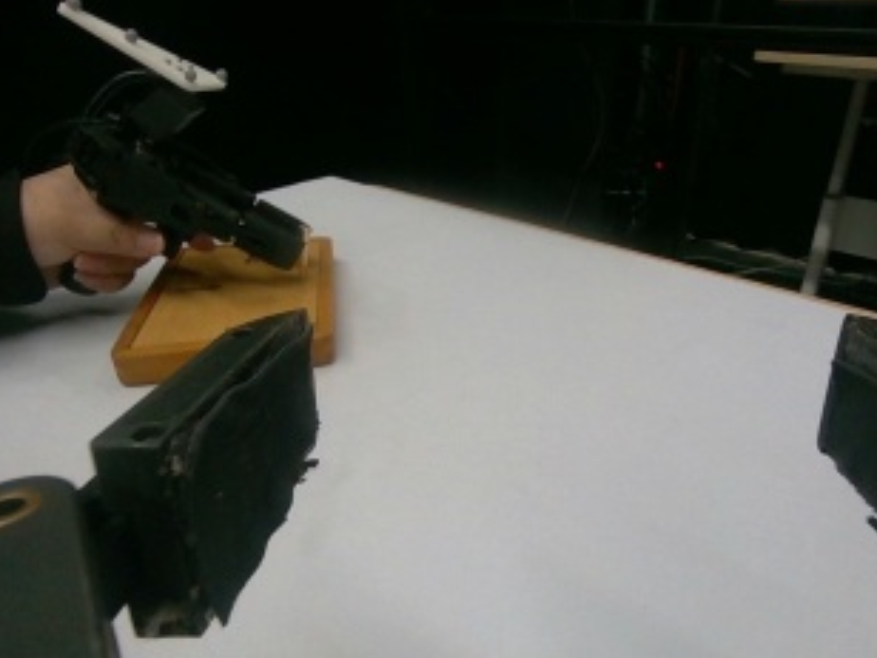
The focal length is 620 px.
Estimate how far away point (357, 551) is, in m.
0.25
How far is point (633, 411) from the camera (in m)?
0.34
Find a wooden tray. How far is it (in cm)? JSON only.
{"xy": [214, 289], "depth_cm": 42.0}
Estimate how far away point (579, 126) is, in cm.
160.1
